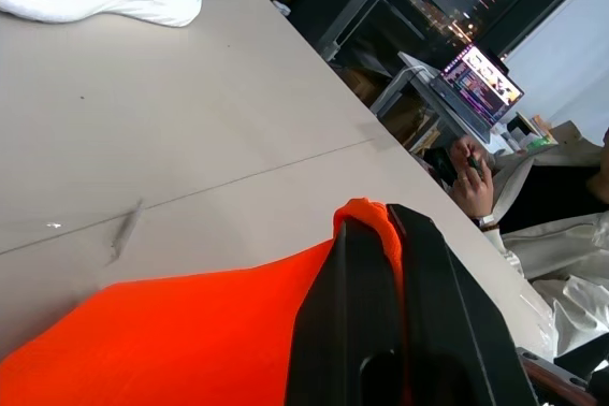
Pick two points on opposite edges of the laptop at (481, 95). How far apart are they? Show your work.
True size ≈ 27.0 cm
Endpoints: (449, 63), (502, 116)
Size in pixels = √((502 − 449)² + (116 − 63)²) = 75 px
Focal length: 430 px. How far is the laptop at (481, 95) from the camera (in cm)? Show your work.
Distance = focal length × true size / size in pixels = 430 × 27.0 / 75 = 154.8 cm
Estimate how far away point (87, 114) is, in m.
0.29
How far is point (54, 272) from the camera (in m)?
0.21
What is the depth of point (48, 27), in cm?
32.6
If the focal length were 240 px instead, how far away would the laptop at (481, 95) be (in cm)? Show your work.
Distance = focal length × true size / size in pixels = 240 × 27.0 / 75 = 86.4 cm
